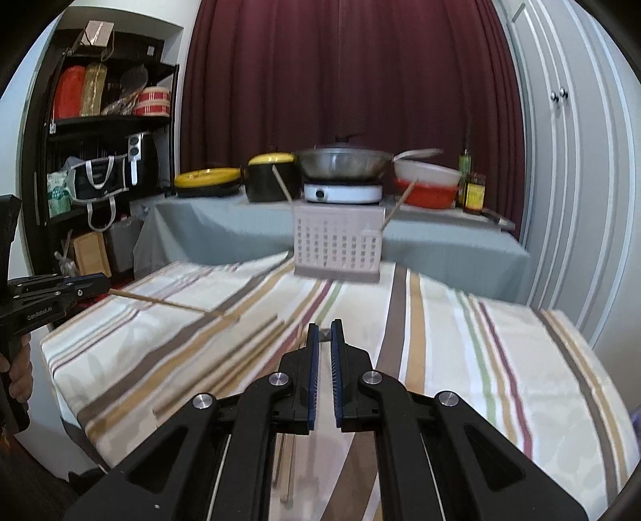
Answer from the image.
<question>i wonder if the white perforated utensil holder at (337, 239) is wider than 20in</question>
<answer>No.</answer>
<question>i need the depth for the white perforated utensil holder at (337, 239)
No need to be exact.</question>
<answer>48cm.</answer>
